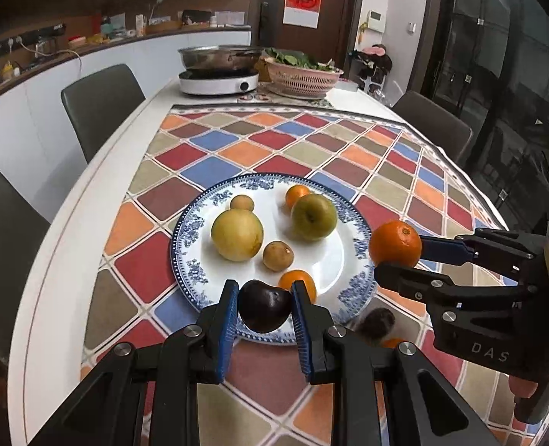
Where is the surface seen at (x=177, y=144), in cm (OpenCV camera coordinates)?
(-17.1, -14.1, 38.0)

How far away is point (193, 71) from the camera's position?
1.827 ft

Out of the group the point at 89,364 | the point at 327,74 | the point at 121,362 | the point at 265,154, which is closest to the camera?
the point at 121,362

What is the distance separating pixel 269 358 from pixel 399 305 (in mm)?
141

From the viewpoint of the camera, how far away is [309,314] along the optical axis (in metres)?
0.087

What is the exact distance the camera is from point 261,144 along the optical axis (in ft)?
1.318

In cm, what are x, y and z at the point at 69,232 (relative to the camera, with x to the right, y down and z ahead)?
(-26.7, 1.1, 22.1)

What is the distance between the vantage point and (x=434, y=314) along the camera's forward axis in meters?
0.092

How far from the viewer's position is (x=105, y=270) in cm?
19.6

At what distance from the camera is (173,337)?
68 mm

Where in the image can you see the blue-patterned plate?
[194,232]

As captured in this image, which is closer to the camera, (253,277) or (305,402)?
(305,402)

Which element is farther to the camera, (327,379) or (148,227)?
(148,227)

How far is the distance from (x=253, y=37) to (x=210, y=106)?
147.0cm

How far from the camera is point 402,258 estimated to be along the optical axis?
0.137 meters

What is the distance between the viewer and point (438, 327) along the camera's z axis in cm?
8.3

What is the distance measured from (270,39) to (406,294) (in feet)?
7.623

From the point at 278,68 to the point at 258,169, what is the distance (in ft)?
1.369

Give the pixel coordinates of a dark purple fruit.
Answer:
(265, 306)
